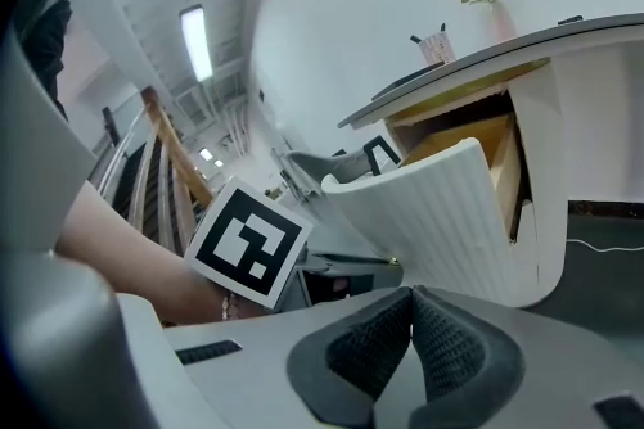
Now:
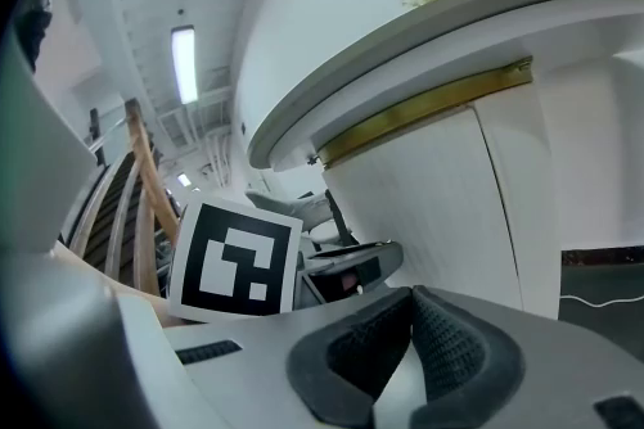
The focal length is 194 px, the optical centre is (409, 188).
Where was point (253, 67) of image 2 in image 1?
[268, 34]
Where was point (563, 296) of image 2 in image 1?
[570, 239]
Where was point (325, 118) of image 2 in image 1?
[425, 95]
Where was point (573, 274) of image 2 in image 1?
[582, 222]
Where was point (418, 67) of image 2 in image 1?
[485, 71]
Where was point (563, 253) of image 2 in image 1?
[574, 203]
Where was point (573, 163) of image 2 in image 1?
[586, 123]
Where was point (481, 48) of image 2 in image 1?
[519, 63]
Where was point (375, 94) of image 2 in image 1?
[459, 84]
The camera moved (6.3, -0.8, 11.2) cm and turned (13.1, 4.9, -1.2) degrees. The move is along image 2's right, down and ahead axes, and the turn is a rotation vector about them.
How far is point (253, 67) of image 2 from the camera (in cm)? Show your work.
Match in image 1: (268, 34)
Lens distortion: too large to triangulate
Depth: about 142.5 cm
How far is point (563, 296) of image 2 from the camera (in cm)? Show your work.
Match in image 1: (570, 239)
Lens distortion: too large to triangulate
Depth: about 53.4 cm
